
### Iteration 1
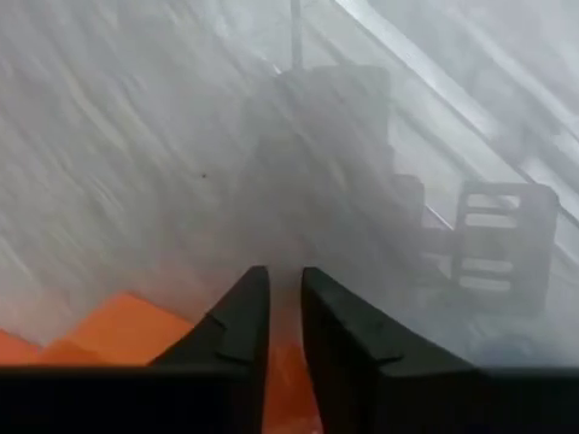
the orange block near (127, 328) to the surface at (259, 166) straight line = 5.5 centimetres
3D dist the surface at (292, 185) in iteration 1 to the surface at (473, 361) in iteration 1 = 7.1 centimetres
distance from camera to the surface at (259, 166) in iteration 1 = 10.9 centimetres

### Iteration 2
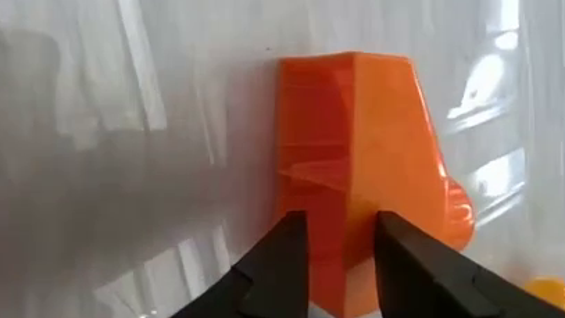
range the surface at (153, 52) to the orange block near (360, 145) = 5.2 centimetres
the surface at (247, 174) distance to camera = 11.9 centimetres

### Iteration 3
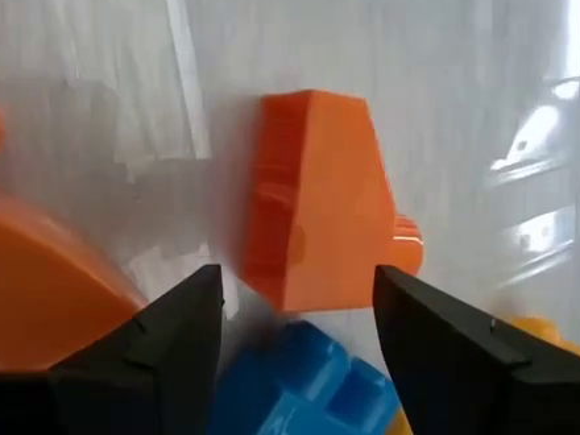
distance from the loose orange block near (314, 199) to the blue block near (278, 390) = 6.3 centimetres
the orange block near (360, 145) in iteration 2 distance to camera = 10.6 centimetres
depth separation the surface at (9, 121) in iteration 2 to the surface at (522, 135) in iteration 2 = 10.5 centimetres
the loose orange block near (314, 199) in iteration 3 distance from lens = 13.3 centimetres
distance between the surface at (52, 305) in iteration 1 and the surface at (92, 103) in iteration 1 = 7.1 centimetres
